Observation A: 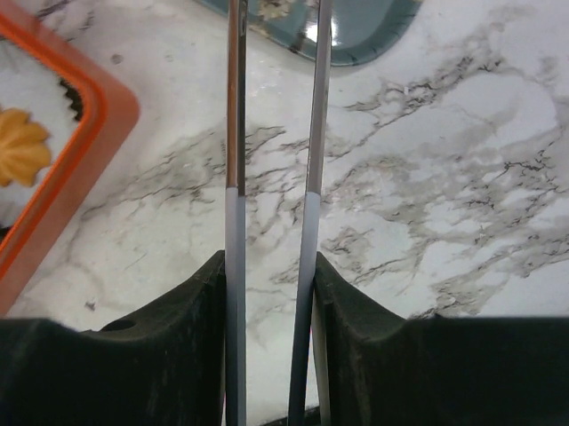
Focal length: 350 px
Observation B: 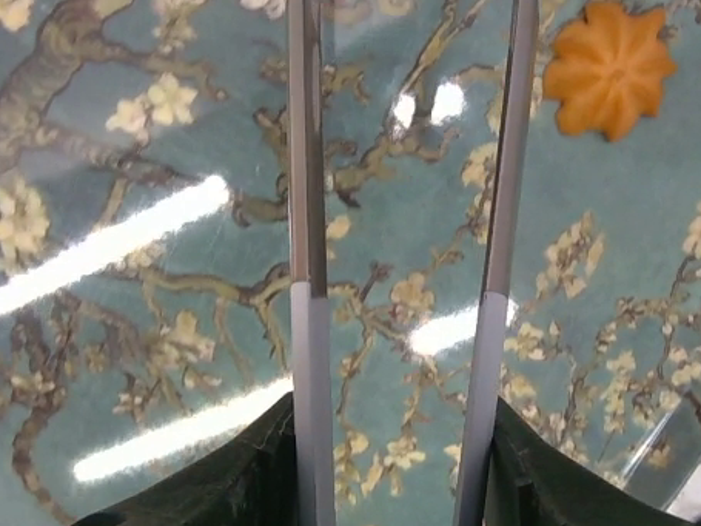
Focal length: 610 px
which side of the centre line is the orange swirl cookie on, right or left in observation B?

Right

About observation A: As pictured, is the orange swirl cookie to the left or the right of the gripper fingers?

Left

